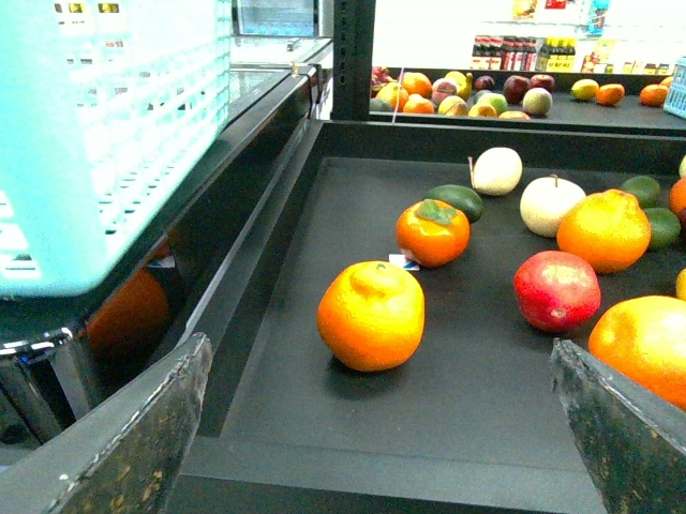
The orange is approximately 99 mm in width.
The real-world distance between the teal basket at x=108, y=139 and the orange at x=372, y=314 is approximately 236 mm.
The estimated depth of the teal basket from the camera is 216 mm.
